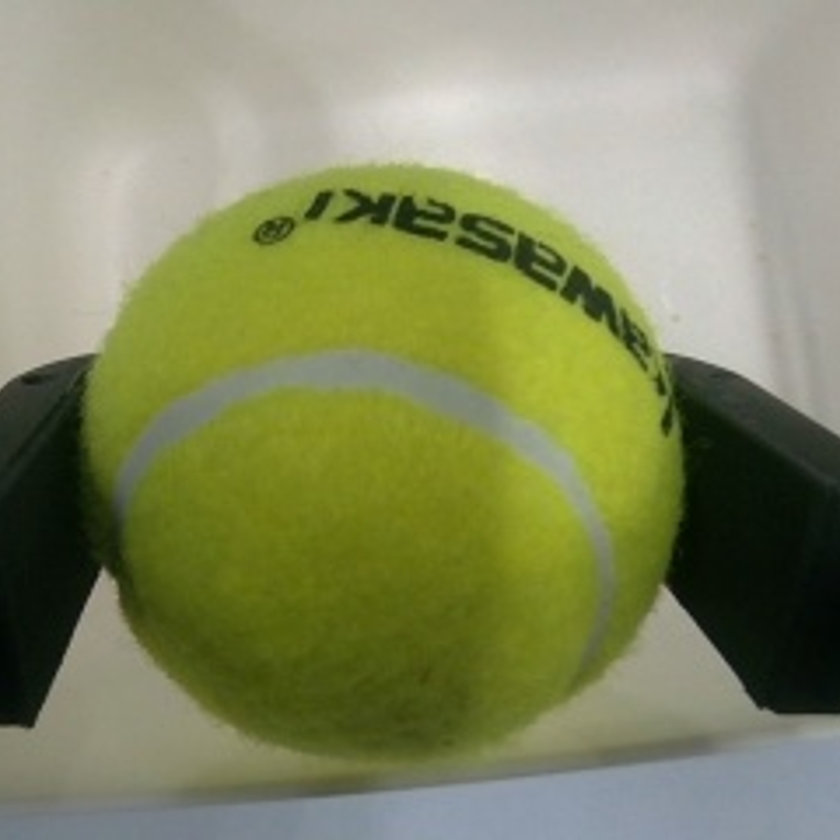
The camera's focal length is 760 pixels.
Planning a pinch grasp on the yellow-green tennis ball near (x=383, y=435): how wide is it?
6.2 centimetres
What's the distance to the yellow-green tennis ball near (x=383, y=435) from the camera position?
6.9 centimetres
